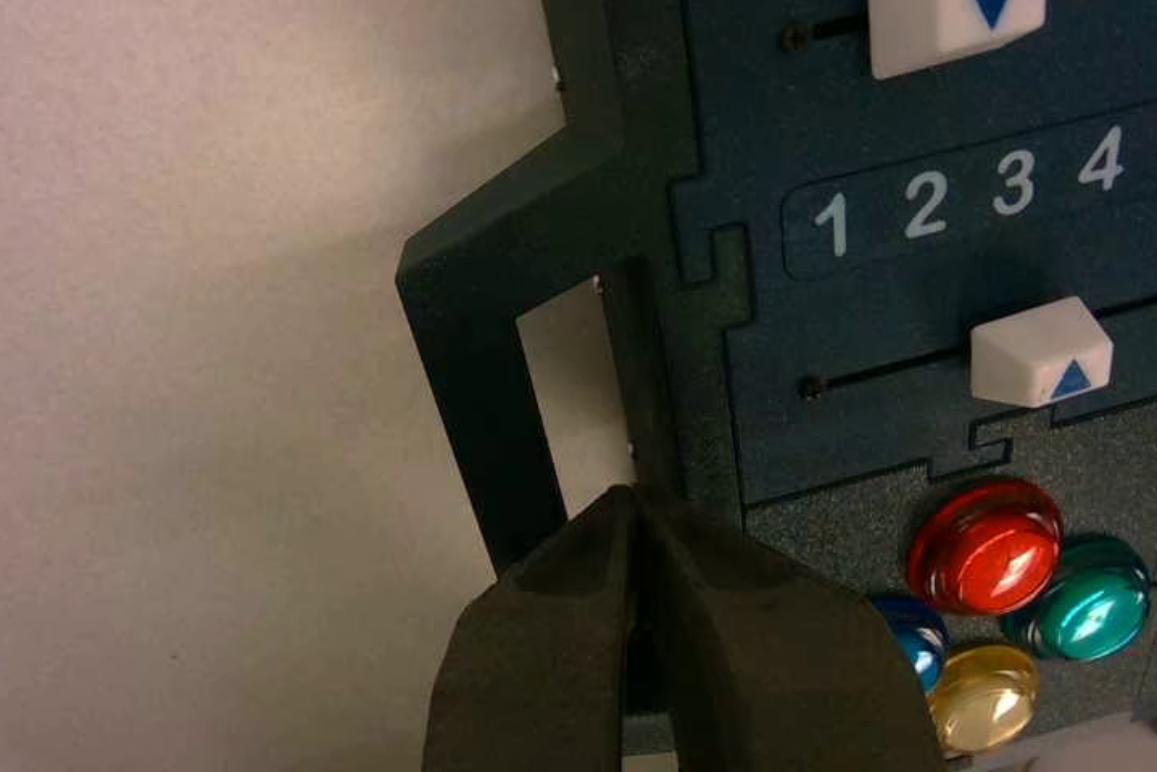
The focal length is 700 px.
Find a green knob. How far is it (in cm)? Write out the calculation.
Position in the image: (1083, 619)
Opposite edges: (1045, 657), (1133, 552)
Size in pixels = sqrt((1133 - 1045)^2 + (657 - 552)^2) = 137 px
Actual size: about 3.0 cm
Distance = focal length * actual size / size in pixels = 700 * 3.0 / 137 = 15.3 cm
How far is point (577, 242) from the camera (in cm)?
10.5
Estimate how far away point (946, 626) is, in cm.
15.5
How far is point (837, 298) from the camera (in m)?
0.116
